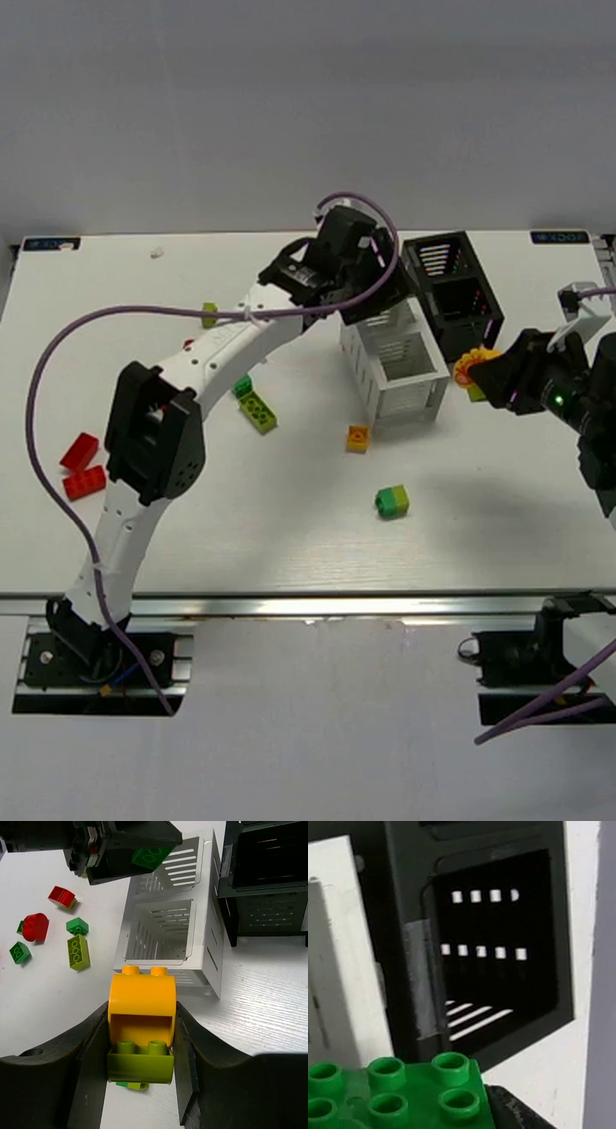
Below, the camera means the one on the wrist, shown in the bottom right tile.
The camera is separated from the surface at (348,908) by 17.9 centimeters.
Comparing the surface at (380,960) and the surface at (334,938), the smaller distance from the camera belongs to the surface at (334,938).
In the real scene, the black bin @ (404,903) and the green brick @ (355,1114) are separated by 9.3 centimeters, point to point.
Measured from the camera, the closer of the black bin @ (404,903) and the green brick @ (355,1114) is the green brick.
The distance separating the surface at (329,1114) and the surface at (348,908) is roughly 8.1 centimeters.
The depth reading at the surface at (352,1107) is 12.9 centimeters.
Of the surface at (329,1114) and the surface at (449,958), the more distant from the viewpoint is the surface at (449,958).
